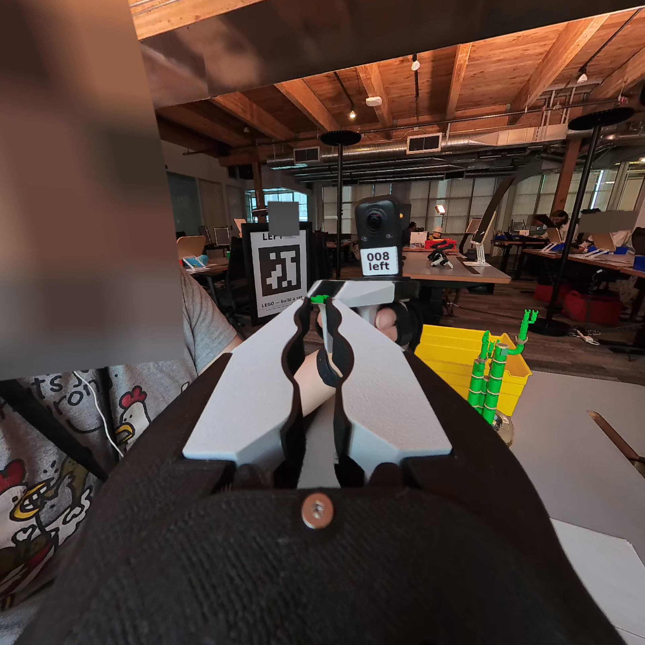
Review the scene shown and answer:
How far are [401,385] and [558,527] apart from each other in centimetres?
42.7

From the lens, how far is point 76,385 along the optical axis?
0.986 feet

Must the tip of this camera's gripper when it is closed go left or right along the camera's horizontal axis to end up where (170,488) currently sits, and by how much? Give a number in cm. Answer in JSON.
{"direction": "left", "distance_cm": 3.0}

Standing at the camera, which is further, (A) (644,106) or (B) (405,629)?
(A) (644,106)

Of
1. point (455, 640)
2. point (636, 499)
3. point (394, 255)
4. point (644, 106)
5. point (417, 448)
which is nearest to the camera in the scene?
point (455, 640)

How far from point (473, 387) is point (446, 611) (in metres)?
0.444

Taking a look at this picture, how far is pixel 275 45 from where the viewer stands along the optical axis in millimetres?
2505

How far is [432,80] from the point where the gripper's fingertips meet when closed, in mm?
6199

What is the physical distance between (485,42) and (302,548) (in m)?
5.744

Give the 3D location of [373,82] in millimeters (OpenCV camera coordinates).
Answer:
(743, -3521, 3975)

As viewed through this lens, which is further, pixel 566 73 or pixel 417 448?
pixel 566 73

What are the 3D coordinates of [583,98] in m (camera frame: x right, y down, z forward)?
(4.722, -4.048, 4.892)

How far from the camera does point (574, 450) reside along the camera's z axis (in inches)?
17.37

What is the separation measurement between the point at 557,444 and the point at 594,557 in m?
0.189

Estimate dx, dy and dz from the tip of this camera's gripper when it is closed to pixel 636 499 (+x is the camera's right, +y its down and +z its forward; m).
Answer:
(0.422, 0.249, 0.209)

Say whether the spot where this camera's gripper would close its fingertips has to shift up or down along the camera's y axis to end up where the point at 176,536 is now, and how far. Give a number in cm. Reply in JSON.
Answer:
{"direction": "down", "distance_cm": 5.0}

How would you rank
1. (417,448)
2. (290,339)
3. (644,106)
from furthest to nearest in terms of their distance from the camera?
(644,106) > (290,339) > (417,448)

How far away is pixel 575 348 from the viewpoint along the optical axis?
8.119ft

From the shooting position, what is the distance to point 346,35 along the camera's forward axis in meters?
2.295

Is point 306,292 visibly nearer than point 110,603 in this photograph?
No

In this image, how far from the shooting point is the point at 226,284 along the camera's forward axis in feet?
7.782

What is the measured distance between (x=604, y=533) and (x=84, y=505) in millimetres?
595

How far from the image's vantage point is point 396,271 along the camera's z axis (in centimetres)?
29.2

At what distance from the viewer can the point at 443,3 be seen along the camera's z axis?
2.036 meters

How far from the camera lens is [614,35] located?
3.557 metres

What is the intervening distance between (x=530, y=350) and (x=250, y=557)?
3.061 metres

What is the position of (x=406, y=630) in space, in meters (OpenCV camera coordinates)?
(0.012, 0.043, 0.038)
